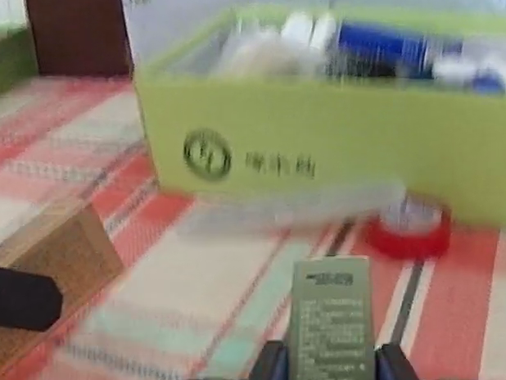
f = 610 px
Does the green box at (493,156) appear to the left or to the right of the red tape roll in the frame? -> right
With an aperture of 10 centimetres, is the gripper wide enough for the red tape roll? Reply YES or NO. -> YES
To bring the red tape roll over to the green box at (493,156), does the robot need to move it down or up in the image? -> up
